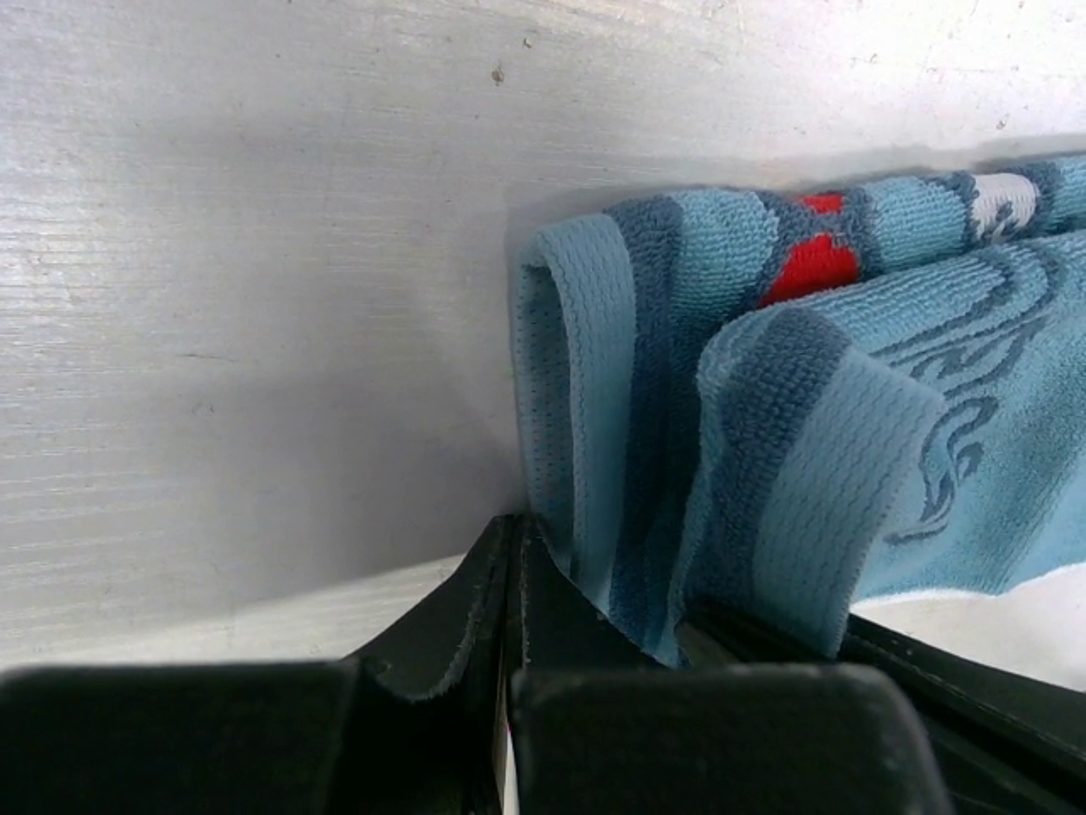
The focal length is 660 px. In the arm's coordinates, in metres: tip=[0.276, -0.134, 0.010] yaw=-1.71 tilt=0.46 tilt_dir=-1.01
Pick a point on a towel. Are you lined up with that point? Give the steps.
Towel: pixel (767, 445)
Going straight down, the gripper lands at: (515, 518)
Error right in the image ~ 0.024 m
Error up in the image ~ 0.043 m
Image right, in the arm's axes = (cos(yaw), sin(yaw)) = (cos(-1.71), sin(-1.71)) = (-0.139, -0.990)
Image up, in the arm's axes = (-sin(yaw), cos(yaw)) = (0.990, -0.139)
Move = error right * image right + error up * image up = 0.024 * (-0.139, -0.990) + 0.043 * (0.990, -0.139) = (0.039, -0.030) m
New position = tip + move = (0.276, -0.134) + (0.039, -0.030) = (0.315, -0.164) m
Distance to move = sqrt(0.039**2 + (-0.030)**2) = 0.049 m
Lined up (within 0.02 m)? 0.049 >= 0.02, so no
